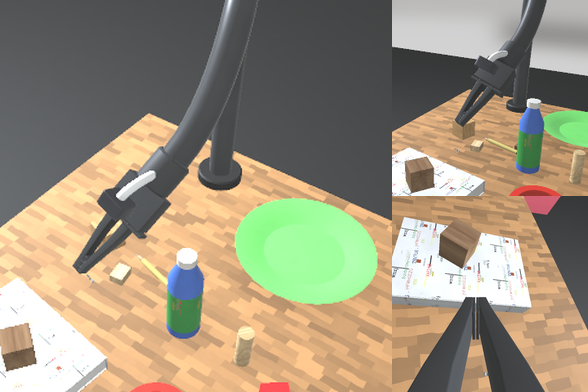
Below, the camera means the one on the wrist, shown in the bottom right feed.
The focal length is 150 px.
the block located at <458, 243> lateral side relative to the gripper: left
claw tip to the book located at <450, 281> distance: 4 inches
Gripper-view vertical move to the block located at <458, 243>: up
